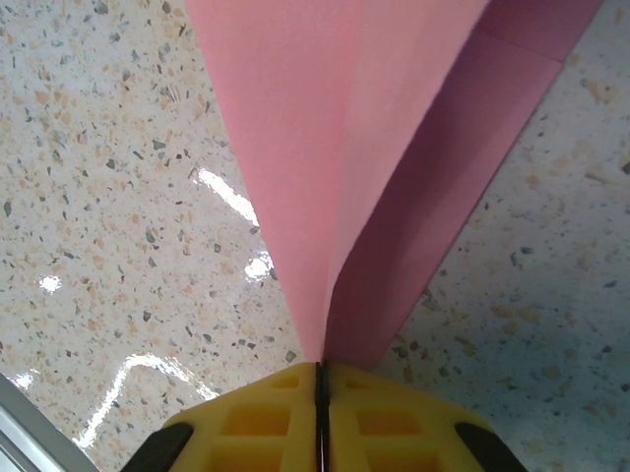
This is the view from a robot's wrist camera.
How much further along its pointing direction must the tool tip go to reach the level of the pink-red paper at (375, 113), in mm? 13 mm
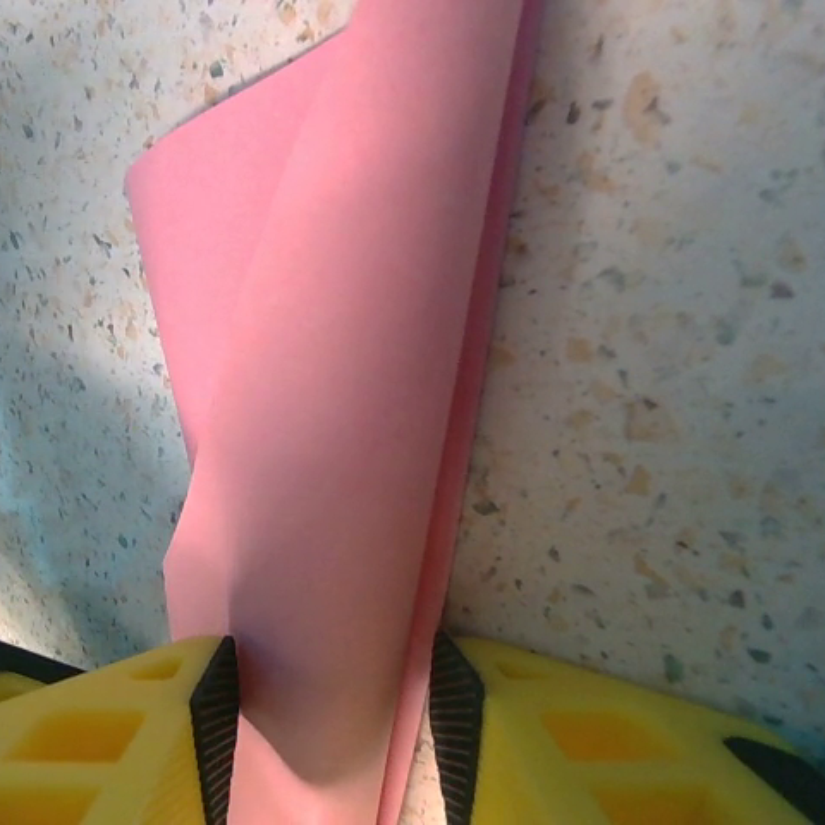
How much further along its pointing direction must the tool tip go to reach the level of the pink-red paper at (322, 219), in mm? 11 mm
